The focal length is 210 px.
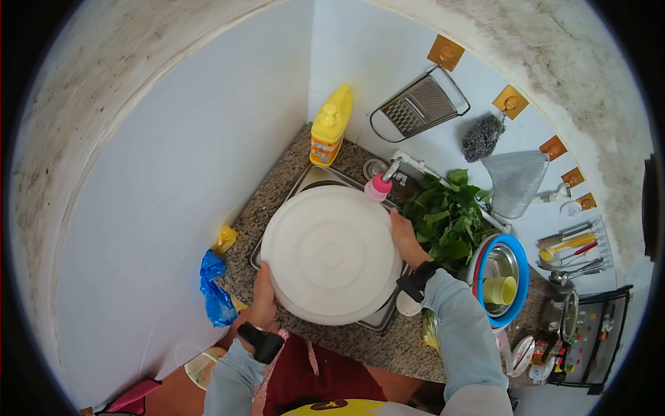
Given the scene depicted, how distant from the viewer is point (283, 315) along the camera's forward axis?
1.592 feet

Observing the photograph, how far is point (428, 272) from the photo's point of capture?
38.0 centimetres

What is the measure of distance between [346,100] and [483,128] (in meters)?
0.316

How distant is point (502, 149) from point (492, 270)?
1.436 ft

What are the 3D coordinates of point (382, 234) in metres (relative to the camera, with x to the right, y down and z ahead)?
(0.105, 0.058, 0.467)

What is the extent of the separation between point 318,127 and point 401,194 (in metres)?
0.338

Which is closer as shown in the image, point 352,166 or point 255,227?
point 255,227

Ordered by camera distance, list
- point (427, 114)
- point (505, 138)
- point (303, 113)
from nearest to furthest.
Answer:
1. point (505, 138)
2. point (427, 114)
3. point (303, 113)

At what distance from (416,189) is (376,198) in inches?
9.65

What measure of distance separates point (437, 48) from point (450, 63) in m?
0.037

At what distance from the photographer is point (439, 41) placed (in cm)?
26.0

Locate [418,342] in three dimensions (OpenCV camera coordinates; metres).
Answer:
(0.247, 0.398, 0.508)

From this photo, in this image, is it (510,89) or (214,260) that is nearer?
(510,89)

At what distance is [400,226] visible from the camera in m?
0.459

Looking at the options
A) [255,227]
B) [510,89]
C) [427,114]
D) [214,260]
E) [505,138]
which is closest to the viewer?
[510,89]

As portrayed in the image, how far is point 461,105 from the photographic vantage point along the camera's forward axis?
1.125 ft

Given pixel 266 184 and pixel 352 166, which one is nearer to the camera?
pixel 266 184

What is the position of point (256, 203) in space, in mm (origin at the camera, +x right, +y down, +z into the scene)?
(-214, -13, 558)

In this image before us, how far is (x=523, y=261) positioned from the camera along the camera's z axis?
0.476 metres

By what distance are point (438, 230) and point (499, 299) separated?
301mm

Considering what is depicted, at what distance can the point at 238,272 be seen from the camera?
19.63 inches

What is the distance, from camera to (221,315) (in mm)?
512

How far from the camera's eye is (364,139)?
62.0 centimetres
